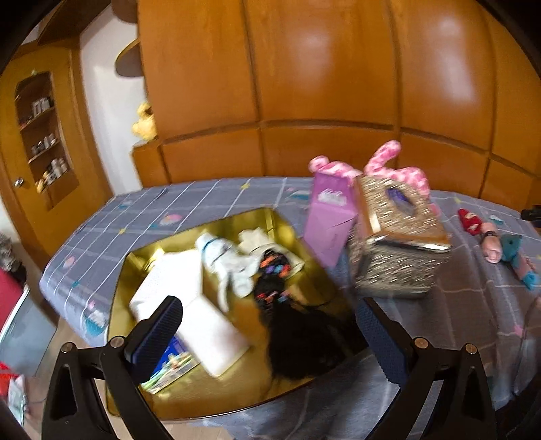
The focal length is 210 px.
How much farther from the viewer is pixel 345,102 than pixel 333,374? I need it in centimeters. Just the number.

24.7

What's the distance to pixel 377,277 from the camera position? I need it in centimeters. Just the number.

20.7

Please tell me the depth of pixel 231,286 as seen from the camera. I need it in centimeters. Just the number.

27.2

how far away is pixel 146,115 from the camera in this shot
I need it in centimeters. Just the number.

57.5

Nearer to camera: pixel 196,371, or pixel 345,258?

pixel 196,371

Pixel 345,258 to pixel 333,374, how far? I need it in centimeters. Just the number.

16.8

